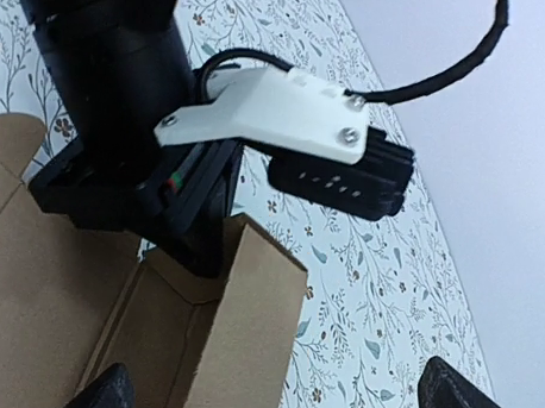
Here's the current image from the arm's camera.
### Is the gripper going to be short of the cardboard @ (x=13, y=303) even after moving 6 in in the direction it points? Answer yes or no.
No

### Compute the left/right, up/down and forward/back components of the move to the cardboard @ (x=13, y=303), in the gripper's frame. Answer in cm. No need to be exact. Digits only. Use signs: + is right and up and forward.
(-14, -5, 7)

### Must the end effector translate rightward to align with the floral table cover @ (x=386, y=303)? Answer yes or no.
Yes

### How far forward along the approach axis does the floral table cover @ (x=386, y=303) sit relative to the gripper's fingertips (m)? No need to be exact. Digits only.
0.31

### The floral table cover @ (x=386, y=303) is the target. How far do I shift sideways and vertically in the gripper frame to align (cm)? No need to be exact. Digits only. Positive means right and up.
(15, -26)

